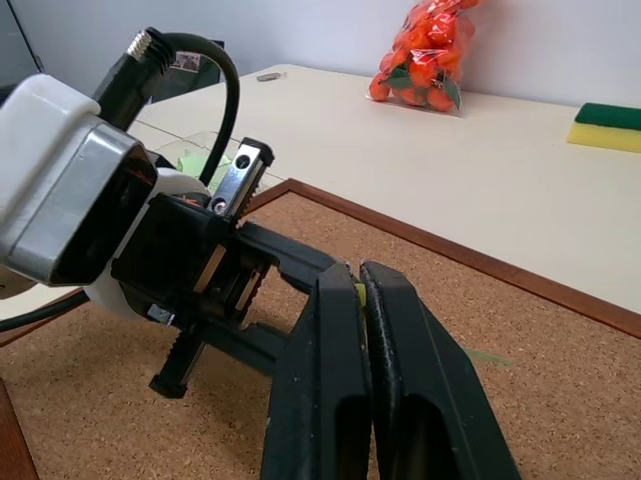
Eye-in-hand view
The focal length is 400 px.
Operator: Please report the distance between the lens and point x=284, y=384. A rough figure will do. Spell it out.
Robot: six centimetres
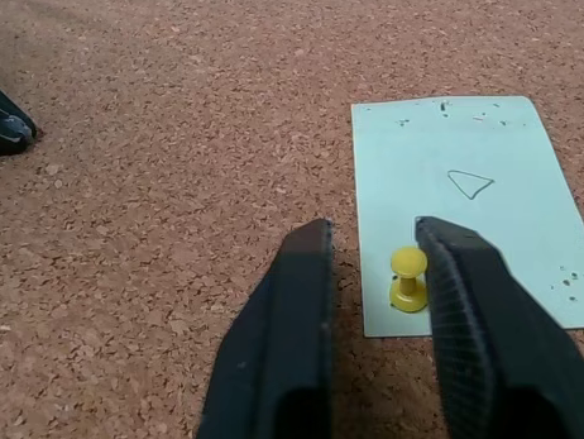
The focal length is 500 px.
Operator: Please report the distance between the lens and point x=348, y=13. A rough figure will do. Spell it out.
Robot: eighteen centimetres
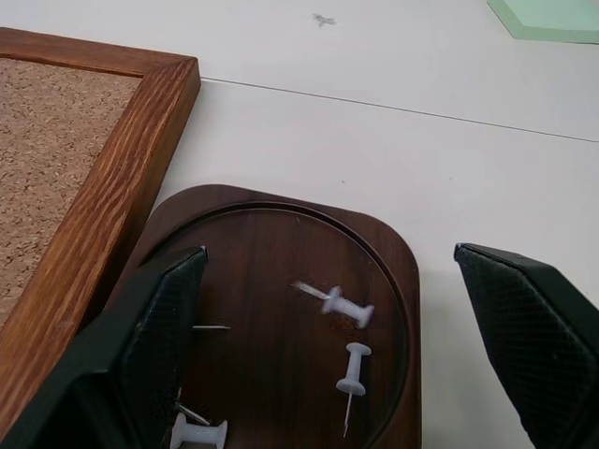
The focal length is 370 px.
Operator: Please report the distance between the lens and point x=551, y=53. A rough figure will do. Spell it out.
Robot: twenty-five centimetres
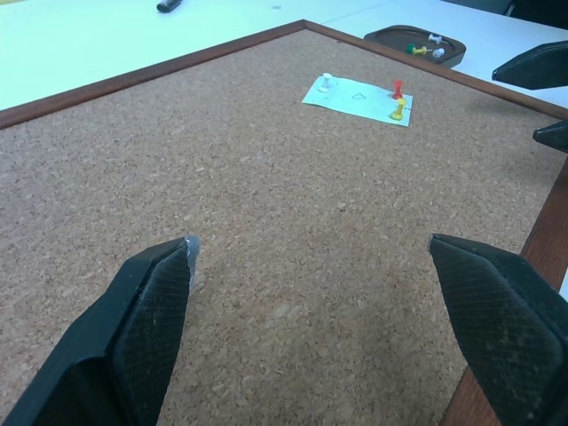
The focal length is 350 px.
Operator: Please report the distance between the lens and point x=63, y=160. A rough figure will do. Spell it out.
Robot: eighteen centimetres
